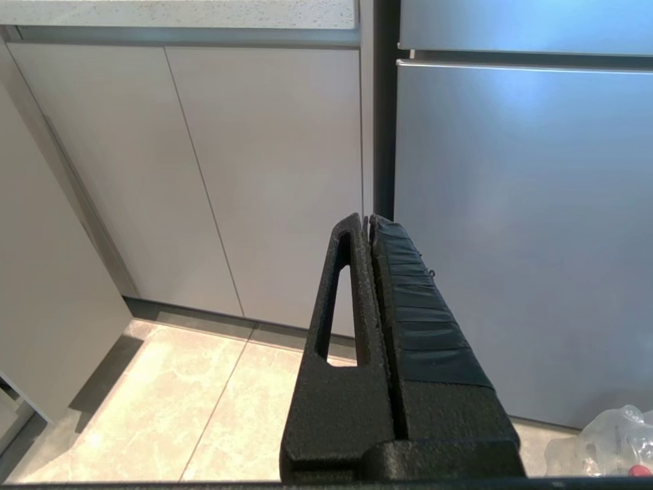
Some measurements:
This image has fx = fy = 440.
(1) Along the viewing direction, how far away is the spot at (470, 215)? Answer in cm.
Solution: Around 59.4 cm.
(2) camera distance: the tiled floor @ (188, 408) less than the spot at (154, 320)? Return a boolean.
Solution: True
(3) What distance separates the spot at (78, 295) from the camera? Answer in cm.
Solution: Estimated at 88.7 cm.
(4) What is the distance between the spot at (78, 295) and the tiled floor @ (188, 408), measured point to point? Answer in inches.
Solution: roughly 13.1 in
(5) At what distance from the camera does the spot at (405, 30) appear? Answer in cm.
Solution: Approximately 47.5 cm.
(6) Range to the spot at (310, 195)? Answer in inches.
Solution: Around 29.3 in.
